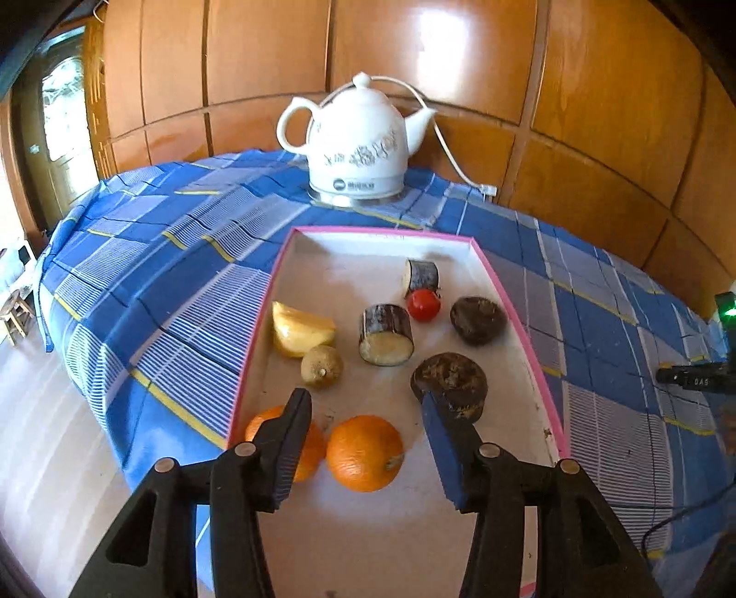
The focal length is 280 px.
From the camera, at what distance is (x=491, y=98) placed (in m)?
0.35

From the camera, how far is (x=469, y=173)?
466 mm

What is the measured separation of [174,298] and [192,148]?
2.366ft

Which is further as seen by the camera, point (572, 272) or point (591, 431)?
point (572, 272)

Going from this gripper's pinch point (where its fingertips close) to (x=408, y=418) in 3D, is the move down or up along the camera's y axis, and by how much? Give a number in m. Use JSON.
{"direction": "down", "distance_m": 0.026}

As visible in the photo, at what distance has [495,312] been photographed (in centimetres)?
20.6

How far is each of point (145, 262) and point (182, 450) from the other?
239mm

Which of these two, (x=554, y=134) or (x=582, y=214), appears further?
(x=582, y=214)

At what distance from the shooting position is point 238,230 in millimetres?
303

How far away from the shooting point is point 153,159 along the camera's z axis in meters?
0.68

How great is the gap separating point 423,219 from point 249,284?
0.24 meters

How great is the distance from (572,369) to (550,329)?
0.05 m

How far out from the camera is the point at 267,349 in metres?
0.19

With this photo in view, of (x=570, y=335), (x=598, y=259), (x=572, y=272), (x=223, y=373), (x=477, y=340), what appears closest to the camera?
(x=223, y=373)

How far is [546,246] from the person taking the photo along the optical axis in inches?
14.46

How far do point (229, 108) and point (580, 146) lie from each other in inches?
31.17

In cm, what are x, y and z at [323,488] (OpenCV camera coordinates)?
(-2.3, 9.2, 13.5)

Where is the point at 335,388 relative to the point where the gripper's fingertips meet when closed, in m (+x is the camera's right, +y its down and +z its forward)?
(-0.020, 0.009, 0.050)

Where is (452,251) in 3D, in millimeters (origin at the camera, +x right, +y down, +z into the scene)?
(91, -72, 281)

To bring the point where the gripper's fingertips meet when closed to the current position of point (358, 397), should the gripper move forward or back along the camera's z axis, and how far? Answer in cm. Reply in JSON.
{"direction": "forward", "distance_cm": 4.6}

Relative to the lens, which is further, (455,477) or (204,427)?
(204,427)

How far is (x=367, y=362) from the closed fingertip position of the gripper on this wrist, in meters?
0.07

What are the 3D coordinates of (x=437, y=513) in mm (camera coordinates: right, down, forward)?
(40, 107, 128)

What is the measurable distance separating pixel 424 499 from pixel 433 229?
0.979 feet

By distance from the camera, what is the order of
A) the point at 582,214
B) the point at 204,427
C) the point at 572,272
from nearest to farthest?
1. the point at 204,427
2. the point at 572,272
3. the point at 582,214

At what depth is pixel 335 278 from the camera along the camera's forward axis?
257 mm

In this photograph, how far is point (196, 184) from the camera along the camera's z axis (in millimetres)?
463
